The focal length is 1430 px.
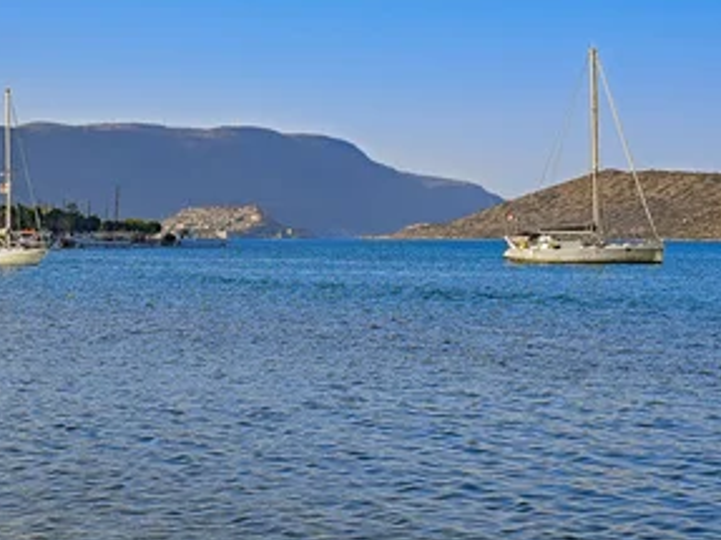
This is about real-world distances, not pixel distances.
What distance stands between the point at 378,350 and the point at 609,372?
10.6 metres

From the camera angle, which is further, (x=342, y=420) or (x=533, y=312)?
(x=533, y=312)

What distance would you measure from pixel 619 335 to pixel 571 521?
3803 cm

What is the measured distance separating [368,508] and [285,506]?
1.26 meters

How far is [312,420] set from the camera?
103 feet

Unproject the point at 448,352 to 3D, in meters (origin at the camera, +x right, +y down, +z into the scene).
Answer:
(2.98, 2.82, 49.18)

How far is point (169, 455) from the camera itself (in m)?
26.2

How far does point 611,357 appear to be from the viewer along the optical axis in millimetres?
47333

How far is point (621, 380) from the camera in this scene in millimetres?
39965

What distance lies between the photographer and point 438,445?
2752 cm

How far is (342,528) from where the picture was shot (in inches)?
792

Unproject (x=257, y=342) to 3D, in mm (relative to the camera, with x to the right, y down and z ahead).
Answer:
(-3852, 2719, 53508)

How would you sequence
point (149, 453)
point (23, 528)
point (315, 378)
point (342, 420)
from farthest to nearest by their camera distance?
point (315, 378) → point (342, 420) → point (149, 453) → point (23, 528)

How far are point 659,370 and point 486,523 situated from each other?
2382 cm

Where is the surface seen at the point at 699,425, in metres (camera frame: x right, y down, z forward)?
(7.11, 3.26, 30.64)

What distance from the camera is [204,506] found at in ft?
70.8

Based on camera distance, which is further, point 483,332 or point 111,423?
point 483,332

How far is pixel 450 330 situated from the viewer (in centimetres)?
6110

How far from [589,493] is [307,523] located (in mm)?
4814

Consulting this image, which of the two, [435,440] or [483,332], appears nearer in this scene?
[435,440]

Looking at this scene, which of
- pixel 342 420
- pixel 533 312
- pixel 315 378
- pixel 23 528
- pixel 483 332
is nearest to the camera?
pixel 23 528

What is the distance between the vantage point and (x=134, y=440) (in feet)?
91.7

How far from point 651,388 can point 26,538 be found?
2239 centimetres
